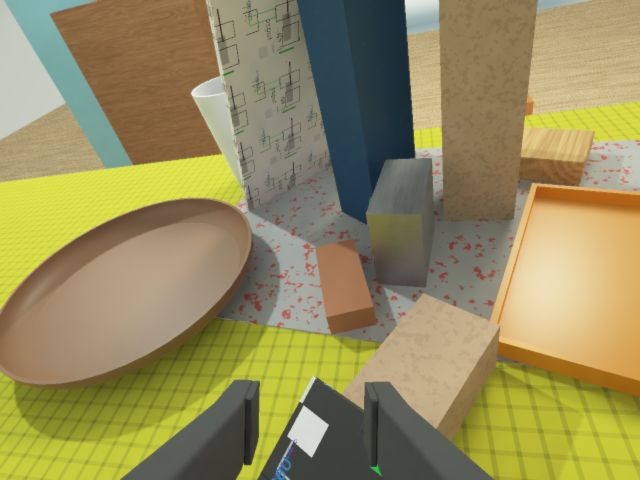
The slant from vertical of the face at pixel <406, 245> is 0°.
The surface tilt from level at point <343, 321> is 90°.
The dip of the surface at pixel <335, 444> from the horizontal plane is 26°.
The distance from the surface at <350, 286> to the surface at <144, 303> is 0.178 m.
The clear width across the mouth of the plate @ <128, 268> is 0.215 m.
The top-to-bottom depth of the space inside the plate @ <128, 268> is 0.021 m.
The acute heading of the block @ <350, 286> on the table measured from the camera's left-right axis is 84°.
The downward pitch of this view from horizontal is 37°.
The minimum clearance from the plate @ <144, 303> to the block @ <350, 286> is 0.053 m.
